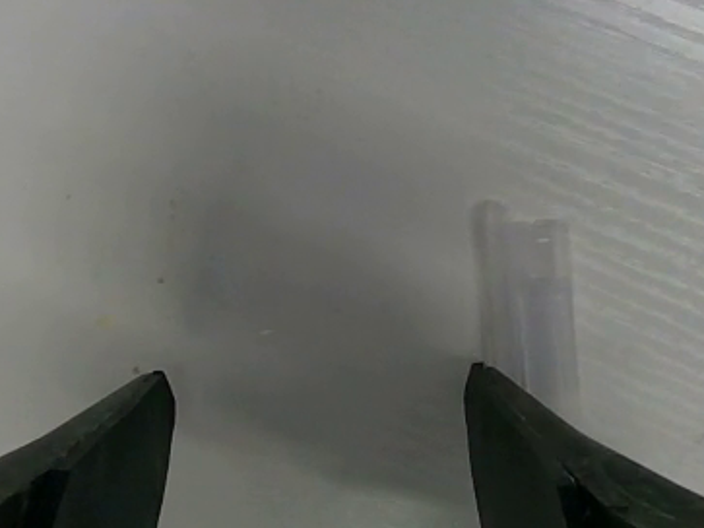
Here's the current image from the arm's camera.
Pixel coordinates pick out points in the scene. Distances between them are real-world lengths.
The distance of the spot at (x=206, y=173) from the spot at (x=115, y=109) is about 23 mm.
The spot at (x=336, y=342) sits 155 mm from the camera.
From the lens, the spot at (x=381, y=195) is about 148 mm away.
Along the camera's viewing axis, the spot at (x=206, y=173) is 153 mm out.
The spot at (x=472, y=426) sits 145 mm from the camera.
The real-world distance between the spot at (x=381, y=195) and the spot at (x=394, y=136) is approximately 11 mm.
